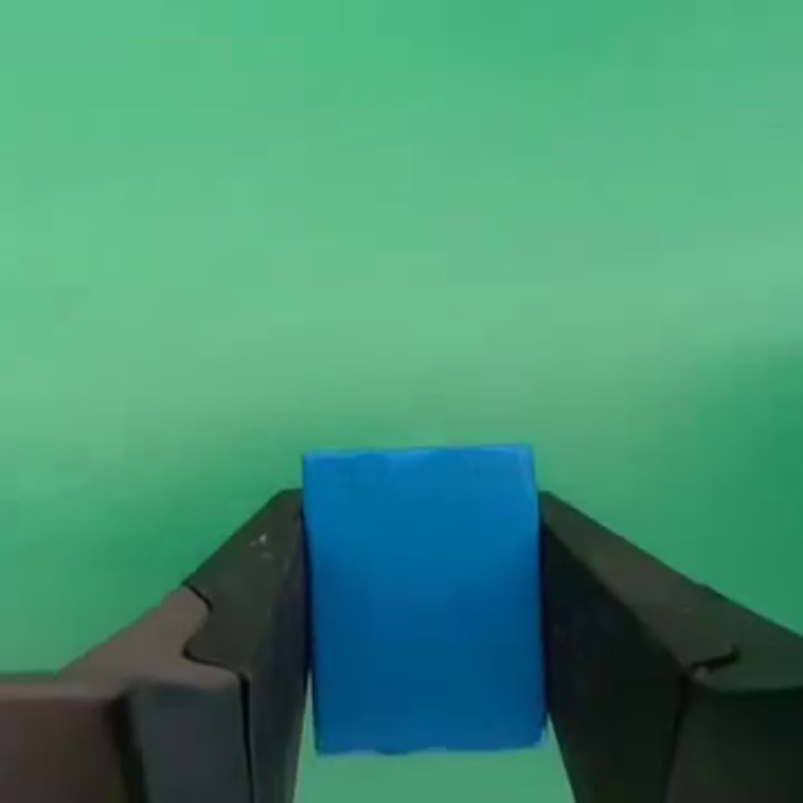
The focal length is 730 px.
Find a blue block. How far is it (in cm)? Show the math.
Location: (420, 514)
Edges: (419, 449), (430, 747)
Size in pixels = sqrt((430 - 419)**2 + (747 - 449)**2) = 298 px
Real size ~ 3.7 cm
Depth = focal length * real size / size in pixels = 730 * 3.7 / 298 = 9.1 cm
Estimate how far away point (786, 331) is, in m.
0.16
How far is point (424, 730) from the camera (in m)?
0.09
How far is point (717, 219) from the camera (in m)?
0.16
